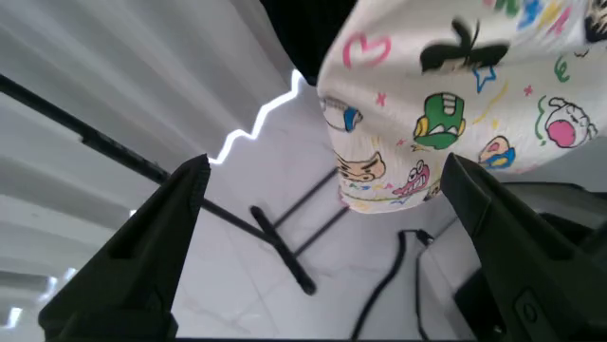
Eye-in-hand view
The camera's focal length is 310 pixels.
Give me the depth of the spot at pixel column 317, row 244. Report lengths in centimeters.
The camera is 105.8 centimeters from the spot at pixel column 317, row 244.
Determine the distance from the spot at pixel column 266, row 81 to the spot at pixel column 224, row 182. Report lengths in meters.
Roughly 0.459 meters.
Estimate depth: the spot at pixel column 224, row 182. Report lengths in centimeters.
It's 131.4 centimeters away.
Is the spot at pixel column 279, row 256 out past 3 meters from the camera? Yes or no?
no
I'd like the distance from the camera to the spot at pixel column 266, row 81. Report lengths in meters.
1.205 meters from the camera.
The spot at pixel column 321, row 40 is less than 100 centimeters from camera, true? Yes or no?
yes
